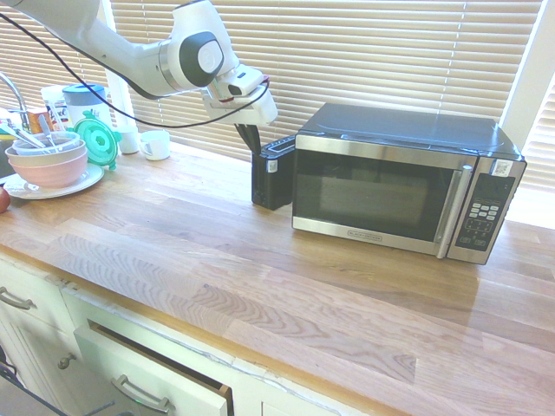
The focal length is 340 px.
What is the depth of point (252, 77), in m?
0.670
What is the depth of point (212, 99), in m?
0.769
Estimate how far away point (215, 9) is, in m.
0.623
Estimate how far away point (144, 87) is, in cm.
63.1
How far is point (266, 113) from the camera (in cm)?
69.3
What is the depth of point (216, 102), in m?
0.773
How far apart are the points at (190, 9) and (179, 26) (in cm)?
3.8
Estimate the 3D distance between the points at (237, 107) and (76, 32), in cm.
33.9
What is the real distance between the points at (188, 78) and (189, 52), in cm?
4.1
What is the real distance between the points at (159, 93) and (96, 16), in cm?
19.7
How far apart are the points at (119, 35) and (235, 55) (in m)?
0.210
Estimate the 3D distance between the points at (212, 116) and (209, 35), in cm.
24.4
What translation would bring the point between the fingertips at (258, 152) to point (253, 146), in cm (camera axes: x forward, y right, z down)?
-2.3, -1.1, -0.9
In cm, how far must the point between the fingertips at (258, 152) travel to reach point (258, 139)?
4.2
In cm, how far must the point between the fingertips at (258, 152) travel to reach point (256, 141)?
4.3
